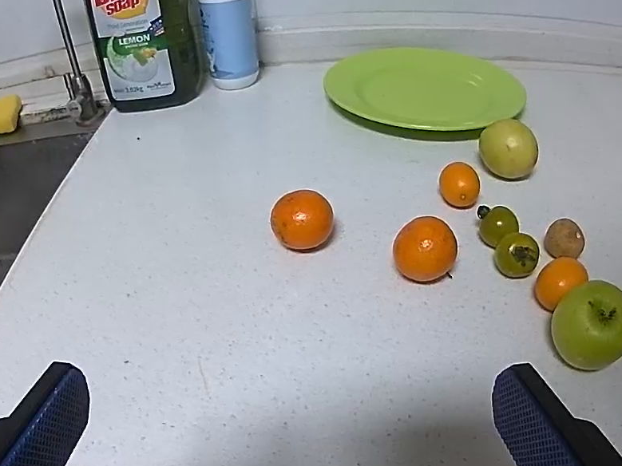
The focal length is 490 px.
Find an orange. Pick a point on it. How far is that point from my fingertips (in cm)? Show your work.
Where the fingertips would meet: at (289, 354), depth ≈ 13.1 cm
Orange: at (426, 242), depth ≈ 28.6 cm
Ahead = object depth - fingertip depth = 28.6 - 13.1 = 15.5 cm
Right of the fingertips ≈ 8.2 cm
Down from the fingertips ≈ -2.6 cm
Distance = √(ahead² + right² + down²) = √(15.5² + 8.2² + (-2.6)²) = 17.7 cm
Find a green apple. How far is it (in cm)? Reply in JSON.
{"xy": [591, 328], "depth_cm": 21.5}
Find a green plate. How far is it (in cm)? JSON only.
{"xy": [431, 90], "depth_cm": 52.0}
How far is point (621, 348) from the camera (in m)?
0.210
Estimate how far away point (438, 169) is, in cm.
40.4
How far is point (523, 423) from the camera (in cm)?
9.0
